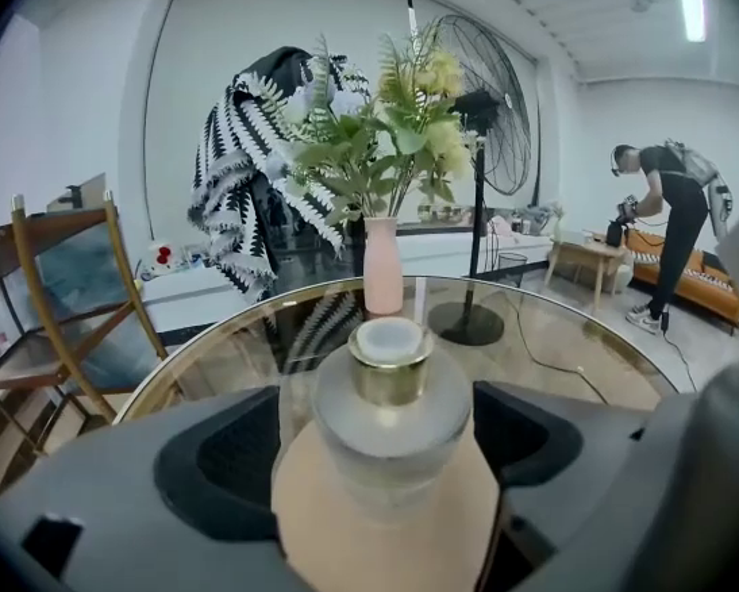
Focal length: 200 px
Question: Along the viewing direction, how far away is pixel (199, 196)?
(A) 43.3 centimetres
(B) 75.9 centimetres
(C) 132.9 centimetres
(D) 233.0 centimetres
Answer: (A)

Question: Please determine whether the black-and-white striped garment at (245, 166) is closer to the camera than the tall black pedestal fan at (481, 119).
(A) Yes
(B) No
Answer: (A)

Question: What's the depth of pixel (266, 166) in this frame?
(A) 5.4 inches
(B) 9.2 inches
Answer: (B)

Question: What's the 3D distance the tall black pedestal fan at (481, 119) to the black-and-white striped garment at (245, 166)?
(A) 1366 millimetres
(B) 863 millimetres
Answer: (B)

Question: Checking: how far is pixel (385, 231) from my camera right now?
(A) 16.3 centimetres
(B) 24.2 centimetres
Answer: (B)

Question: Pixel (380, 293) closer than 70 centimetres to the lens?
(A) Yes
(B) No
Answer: (A)

